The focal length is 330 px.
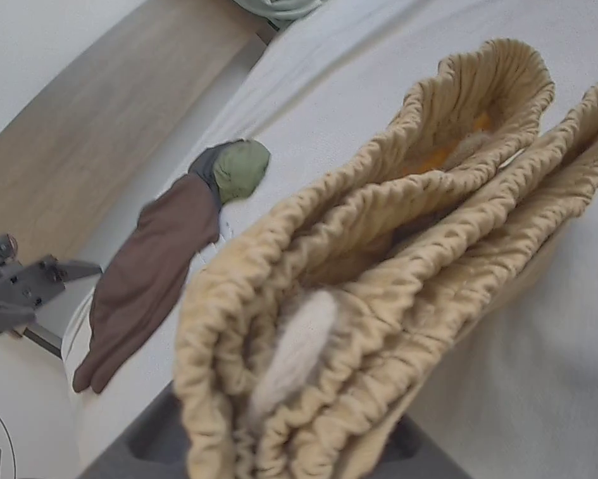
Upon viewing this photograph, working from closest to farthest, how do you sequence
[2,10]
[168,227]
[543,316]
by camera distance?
[543,316] → [168,227] → [2,10]

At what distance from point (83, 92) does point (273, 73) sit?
59.9 centimetres

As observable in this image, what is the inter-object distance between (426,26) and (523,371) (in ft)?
1.494

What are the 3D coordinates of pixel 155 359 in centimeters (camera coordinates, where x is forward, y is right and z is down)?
(41.1, -18.6, 16.5)

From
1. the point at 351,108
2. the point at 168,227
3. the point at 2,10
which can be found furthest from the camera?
the point at 2,10

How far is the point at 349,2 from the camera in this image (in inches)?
31.44

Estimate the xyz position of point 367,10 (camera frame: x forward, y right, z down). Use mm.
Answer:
(637, 171, -520)

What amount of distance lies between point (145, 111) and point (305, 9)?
0.725 m

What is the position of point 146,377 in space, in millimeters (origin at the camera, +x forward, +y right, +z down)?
(397, -193, 187)

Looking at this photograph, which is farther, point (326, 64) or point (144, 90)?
point (144, 90)

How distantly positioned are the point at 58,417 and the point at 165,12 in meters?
1.445

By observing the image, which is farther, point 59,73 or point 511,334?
point 59,73

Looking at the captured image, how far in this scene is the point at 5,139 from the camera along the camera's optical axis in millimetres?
684

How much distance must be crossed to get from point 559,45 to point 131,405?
2.009 feet

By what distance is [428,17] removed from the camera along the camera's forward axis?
412 mm

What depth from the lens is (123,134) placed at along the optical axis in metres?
0.894

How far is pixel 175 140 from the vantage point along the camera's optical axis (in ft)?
3.394

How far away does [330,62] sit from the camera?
0.590m

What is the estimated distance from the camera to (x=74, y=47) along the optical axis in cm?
80.9

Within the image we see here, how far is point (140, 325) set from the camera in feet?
1.513

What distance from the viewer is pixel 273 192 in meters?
0.452

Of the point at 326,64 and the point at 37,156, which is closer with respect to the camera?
the point at 326,64

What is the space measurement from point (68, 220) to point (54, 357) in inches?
17.29
